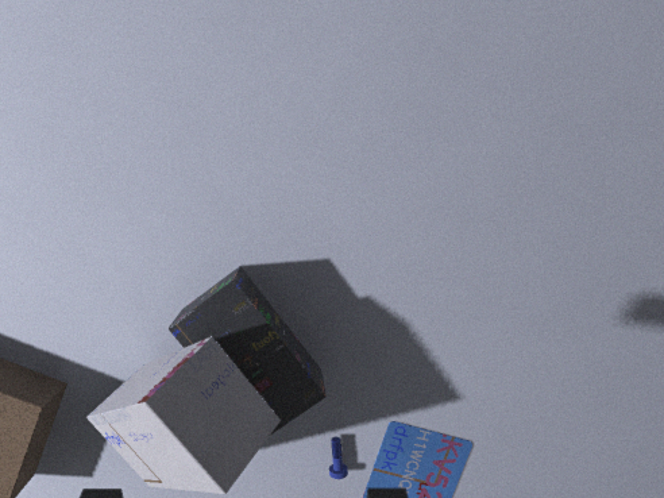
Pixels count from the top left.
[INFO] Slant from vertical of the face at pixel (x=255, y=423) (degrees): 43
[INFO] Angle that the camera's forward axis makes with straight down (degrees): 10
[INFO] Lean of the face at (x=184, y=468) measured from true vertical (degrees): 47
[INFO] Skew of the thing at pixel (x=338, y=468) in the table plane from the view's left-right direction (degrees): 85
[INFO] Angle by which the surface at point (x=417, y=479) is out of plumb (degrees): 90
